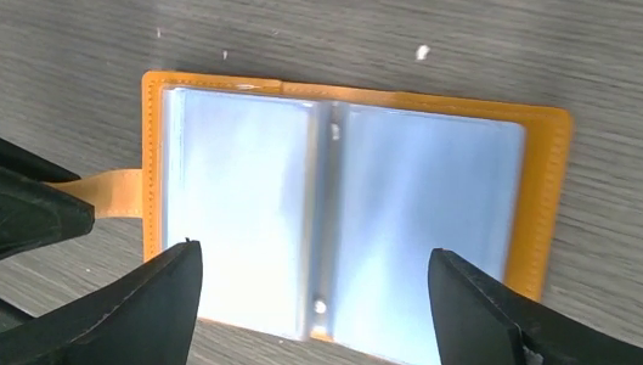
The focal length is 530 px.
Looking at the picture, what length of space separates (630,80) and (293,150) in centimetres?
11.1

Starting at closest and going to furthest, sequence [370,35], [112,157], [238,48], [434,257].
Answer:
[434,257]
[370,35]
[238,48]
[112,157]

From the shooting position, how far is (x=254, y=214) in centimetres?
20.5

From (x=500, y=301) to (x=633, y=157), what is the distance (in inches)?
3.65

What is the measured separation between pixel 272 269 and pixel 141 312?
106mm

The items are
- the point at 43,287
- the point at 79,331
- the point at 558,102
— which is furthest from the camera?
the point at 43,287

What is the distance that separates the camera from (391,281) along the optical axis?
19.5cm

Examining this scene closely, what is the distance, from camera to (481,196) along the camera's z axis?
0.177 meters

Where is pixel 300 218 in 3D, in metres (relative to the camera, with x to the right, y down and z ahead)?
(-0.008, 0.014, 0.199)

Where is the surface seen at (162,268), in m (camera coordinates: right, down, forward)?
(-0.038, 0.020, 0.124)

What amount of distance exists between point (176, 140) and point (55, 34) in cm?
9.8

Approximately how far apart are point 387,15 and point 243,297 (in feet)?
0.401

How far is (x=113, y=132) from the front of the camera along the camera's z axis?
9.74 inches

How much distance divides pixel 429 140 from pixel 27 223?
0.146 metres

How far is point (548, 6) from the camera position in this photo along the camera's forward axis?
16.5 cm

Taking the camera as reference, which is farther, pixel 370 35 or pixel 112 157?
pixel 112 157

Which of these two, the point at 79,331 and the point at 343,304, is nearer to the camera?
the point at 79,331

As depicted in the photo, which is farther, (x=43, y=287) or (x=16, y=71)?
(x=43, y=287)

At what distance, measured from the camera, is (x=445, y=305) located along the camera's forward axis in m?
0.128

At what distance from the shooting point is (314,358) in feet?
0.739

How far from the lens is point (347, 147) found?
192 mm

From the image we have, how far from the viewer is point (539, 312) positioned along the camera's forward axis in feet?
0.314

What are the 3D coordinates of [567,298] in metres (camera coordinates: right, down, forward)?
(0.084, 0.040, 0.178)
